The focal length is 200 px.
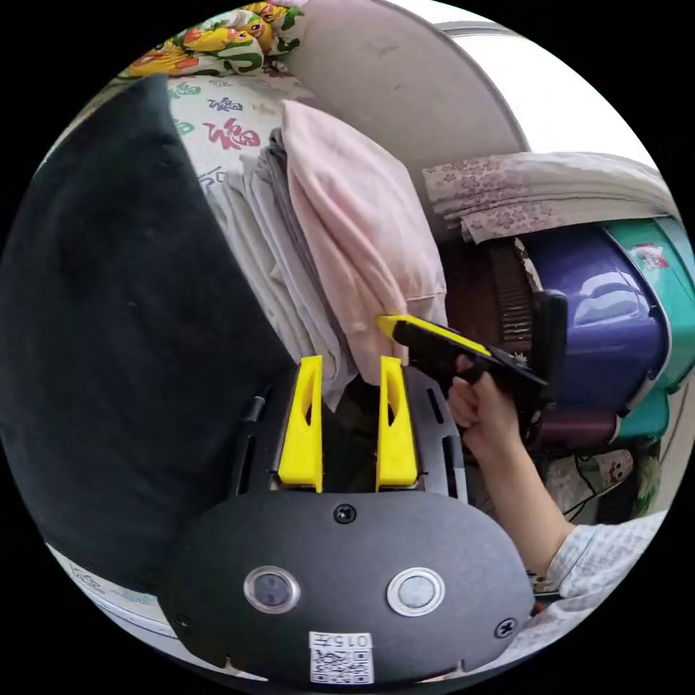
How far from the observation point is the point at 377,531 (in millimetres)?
41

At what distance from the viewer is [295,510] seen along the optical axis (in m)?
0.046

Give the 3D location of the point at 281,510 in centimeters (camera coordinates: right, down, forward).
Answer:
(-1.9, 4.4, 4.5)

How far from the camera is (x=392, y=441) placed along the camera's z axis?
0.072 metres

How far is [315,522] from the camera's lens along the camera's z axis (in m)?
0.043

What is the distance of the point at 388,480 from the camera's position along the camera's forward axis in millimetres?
60

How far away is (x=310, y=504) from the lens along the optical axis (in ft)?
0.154

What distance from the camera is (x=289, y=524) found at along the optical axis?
0.042 m

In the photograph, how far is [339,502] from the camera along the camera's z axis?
0.158 ft

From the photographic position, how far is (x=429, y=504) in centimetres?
4.6
